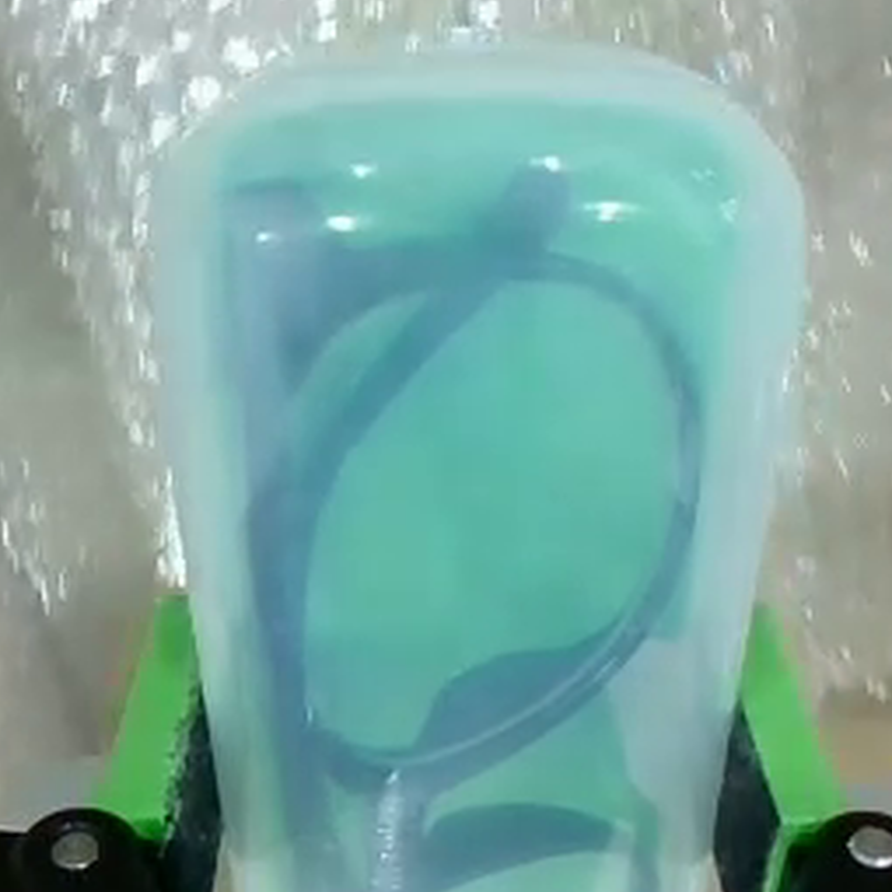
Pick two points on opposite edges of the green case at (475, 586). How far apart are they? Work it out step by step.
Physical size: about 5.8 cm
Edges: (189, 597), (756, 576)
Size in the image = sqrt((756 - 189)^2 + (597 - 576)^2) = 567 px
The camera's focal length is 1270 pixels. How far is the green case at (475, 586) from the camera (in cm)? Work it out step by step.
Distance from the camera = focal length * physical size / size in the image = 1270 * 5.8 / 567 = 13.0 cm
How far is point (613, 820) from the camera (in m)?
0.13
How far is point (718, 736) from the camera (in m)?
0.13
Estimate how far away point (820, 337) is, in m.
0.25
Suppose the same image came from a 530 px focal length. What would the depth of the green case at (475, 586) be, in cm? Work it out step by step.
Distance from the camera = focal length * physical size / size in the image = 530 * 5.8 / 567 = 5.4 cm
